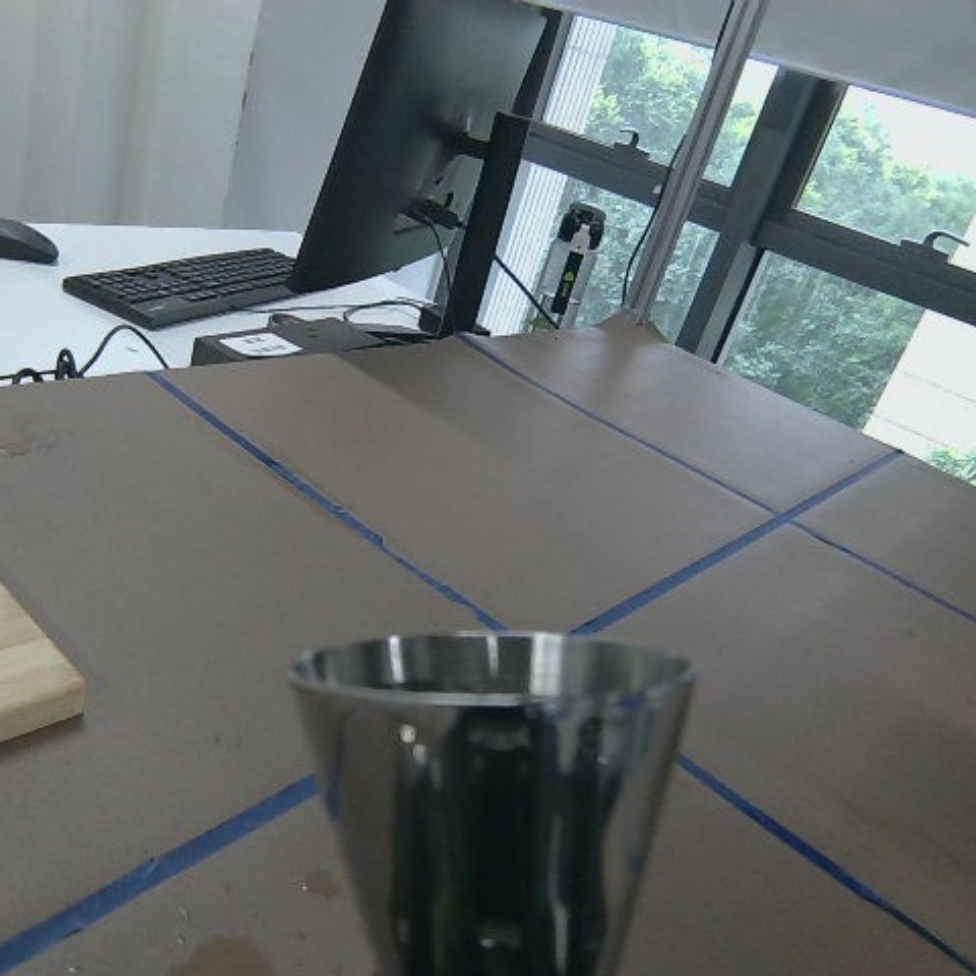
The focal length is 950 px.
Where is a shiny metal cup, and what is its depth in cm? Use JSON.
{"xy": [493, 763], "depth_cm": 9.5}
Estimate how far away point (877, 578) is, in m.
0.781
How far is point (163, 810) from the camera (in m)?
0.378
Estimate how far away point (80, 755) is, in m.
0.392
